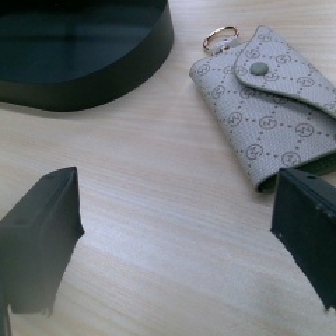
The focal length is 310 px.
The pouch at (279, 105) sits 16.3 centimetres from the camera.
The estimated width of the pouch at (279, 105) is 6.1 centimetres.
